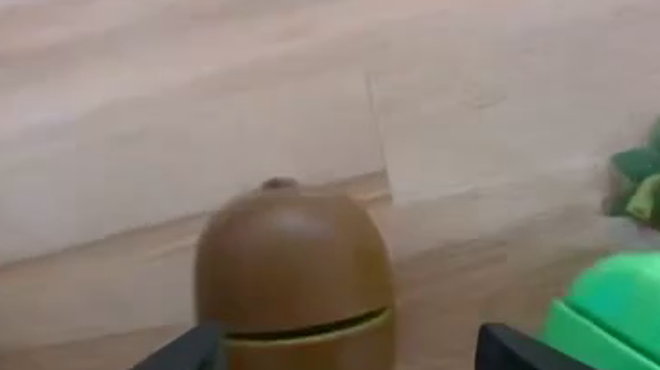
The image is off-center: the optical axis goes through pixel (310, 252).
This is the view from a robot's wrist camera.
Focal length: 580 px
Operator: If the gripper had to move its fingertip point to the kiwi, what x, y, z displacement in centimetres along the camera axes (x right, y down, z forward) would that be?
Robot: (-1.3, -0.5, 2.9)
